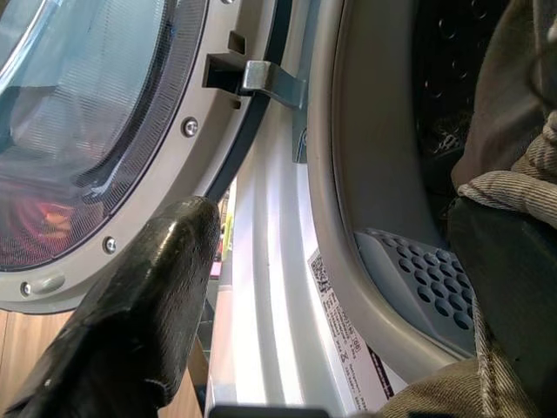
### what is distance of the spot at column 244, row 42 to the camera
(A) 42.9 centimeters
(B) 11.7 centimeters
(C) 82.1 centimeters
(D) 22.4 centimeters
(D)

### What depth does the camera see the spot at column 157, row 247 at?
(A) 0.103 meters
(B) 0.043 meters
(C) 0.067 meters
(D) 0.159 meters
(C)

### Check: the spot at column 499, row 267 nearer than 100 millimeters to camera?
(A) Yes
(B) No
(A)

